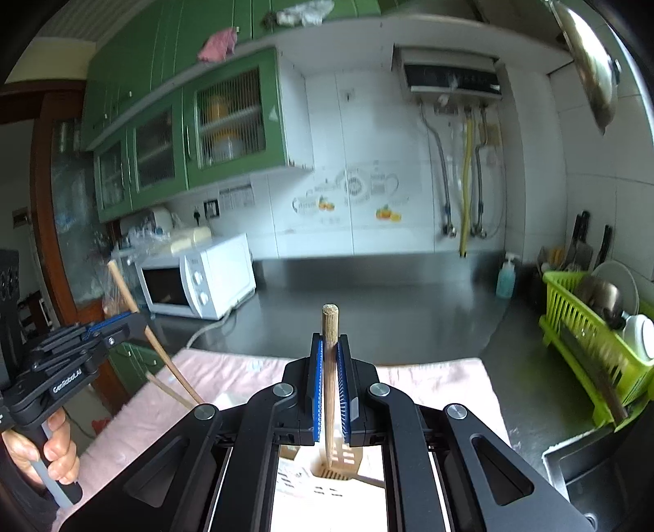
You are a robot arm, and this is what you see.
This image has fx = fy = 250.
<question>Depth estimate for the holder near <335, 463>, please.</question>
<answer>It's roughly 21.8 cm from the lens.</answer>
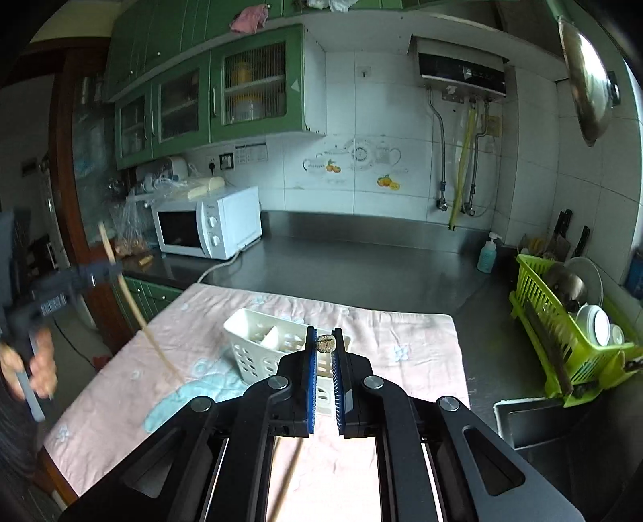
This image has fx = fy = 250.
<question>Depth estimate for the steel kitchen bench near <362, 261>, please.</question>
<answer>It's roughly 92.3 cm from the lens.</answer>
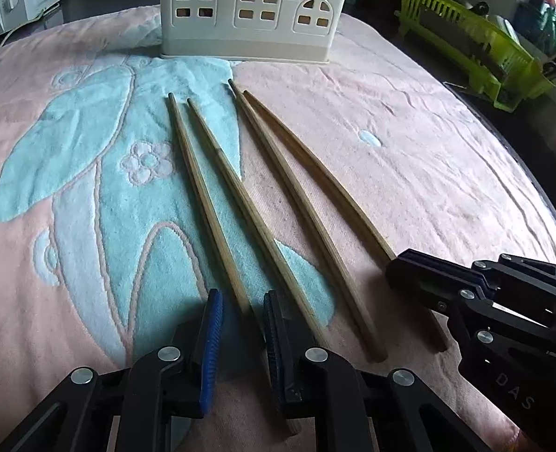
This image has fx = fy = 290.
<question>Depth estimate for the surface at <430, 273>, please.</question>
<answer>It's roughly 12.6 cm from the lens.</answer>
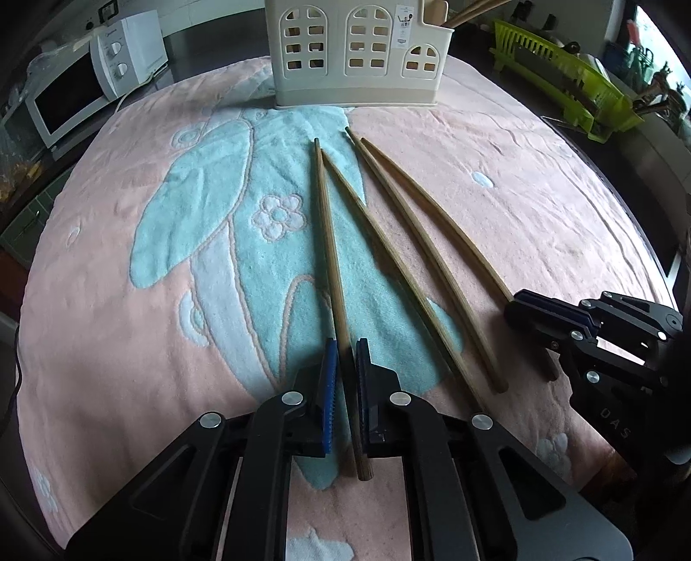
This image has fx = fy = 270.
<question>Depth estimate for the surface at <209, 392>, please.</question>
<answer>It's roughly 11.5 cm from the lens.</answer>
